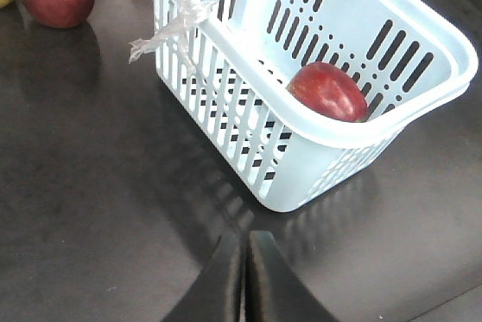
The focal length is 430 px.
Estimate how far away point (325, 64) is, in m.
0.423
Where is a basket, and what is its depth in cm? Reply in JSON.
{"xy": [282, 17], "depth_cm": 49.3}
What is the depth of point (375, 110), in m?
0.434
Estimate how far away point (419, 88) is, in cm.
38.2
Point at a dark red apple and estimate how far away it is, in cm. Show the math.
Location: (320, 86)
Edge pixels: (298, 71), (365, 116)
Size in pixels = √((365 − 298)² + (116 − 71)²) = 81 px
Physical size ≈ 7.9 cm
Depth = focal length × physical size ÷ size in pixels = 430 × 7.9 ÷ 81 = 41.9 cm
